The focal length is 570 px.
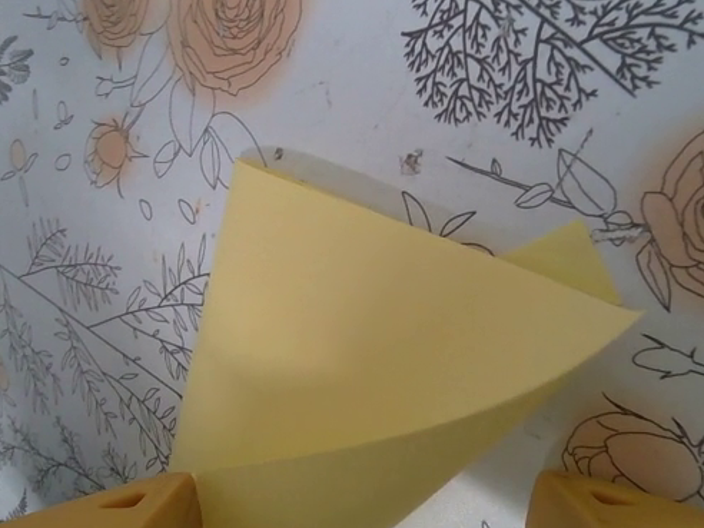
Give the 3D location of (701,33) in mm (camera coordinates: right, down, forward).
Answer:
(47, -31, 75)

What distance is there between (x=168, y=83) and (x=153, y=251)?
0.04 m

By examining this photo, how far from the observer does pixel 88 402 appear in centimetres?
16.6

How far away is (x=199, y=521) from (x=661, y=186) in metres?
0.09

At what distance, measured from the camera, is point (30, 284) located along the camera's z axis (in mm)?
180

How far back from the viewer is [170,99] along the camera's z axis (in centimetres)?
13.6

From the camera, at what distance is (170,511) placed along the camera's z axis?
0.08m

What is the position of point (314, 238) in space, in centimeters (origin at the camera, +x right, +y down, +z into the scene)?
(-0.7, -0.5, 11.1)

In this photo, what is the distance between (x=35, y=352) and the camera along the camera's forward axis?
0.596ft

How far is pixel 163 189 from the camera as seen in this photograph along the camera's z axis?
140 mm

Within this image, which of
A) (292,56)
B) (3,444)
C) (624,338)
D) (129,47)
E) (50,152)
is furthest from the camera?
(3,444)

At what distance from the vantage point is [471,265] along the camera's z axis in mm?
94

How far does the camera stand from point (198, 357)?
0.439ft

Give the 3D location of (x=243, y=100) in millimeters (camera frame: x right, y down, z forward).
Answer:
(-23, -35, 123)

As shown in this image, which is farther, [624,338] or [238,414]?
[238,414]

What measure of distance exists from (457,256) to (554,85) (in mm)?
30

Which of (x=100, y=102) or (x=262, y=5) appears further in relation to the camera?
(x=100, y=102)

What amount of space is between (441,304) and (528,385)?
0.02 metres

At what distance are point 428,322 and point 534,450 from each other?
2.7 centimetres

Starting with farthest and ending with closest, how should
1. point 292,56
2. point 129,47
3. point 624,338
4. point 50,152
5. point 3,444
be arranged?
point 3,444, point 50,152, point 129,47, point 292,56, point 624,338

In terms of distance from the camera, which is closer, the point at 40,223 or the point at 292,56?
the point at 292,56

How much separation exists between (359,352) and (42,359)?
0.13m

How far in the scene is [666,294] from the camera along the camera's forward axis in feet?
0.26
